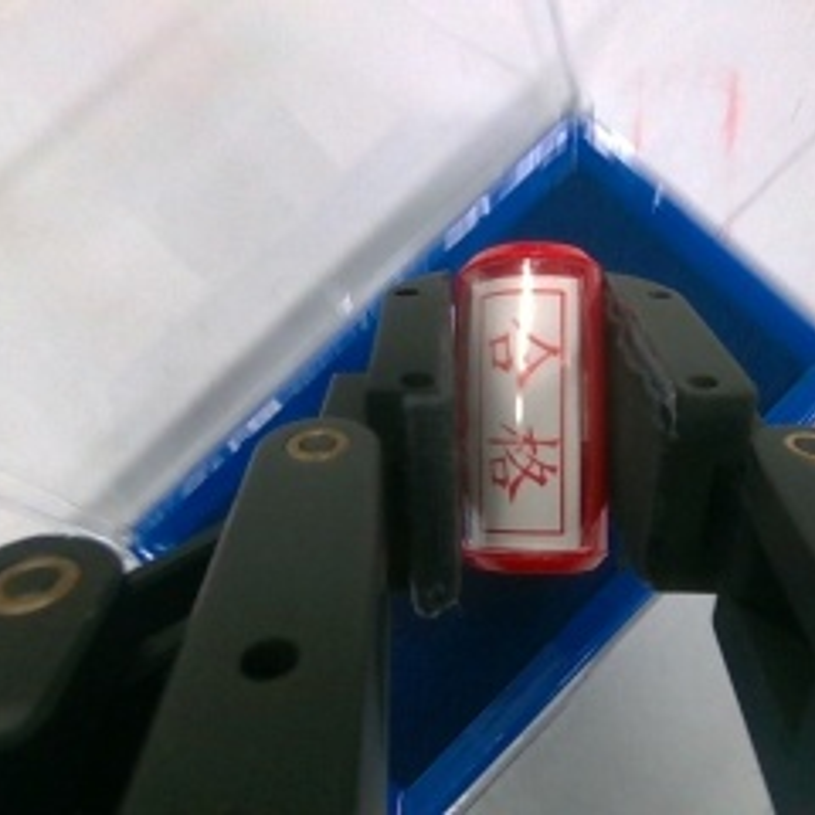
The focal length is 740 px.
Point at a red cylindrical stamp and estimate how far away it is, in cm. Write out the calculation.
Position in the image: (531, 283)
Opposite edges: (528, 242), (533, 572)
Size in pixels = sqrt((533 - 528)^2 + (572 - 242)^2) = 330 px
Physical size ≈ 4.5 cm
Distance = focal length * physical size / size in pixels = 740 * 4.5 / 330 = 10.1 cm
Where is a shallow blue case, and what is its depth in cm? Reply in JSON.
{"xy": [487, 660], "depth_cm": 14.4}
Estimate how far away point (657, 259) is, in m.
0.157
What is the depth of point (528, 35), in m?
0.183
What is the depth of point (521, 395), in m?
0.097
